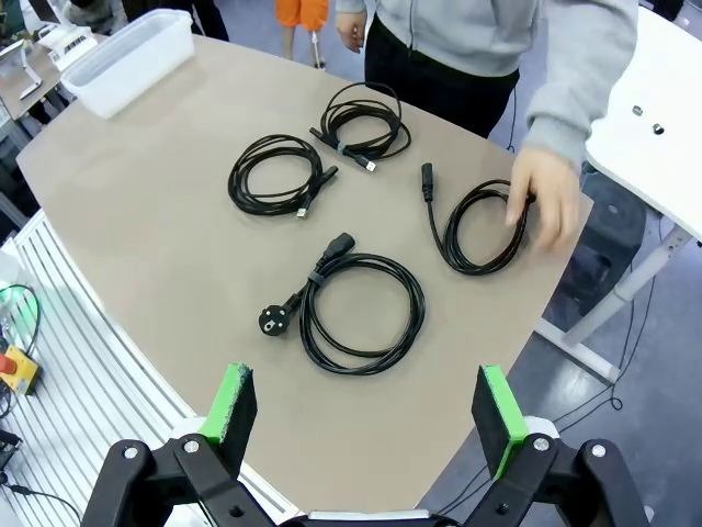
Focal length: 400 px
Question: Is the point at (524, 22) more distant from the camera than 300 mm?
Answer: Yes.

Question: The point at (524, 22) from the big plug at (275, 320), distance? Measure in mm. Digits only.
Answer: 689

Question: Measured from the camera, is the point at (332, 101) farther than the big plug at (275, 320)?
Answer: Yes.

Question: Do you think the point at (512, 280) or the point at (30, 286) is closer to the camera?
Answer: point at (512, 280)

Question: Guess how far the point at (74, 231) is from the lens. Measure in mm. Digits only.
Answer: 607

Question: I'm trying to figure out how much farther back the point at (11, 296) is than the point at (397, 406). Any idea? Measure in mm. Digits only.
Answer: 274

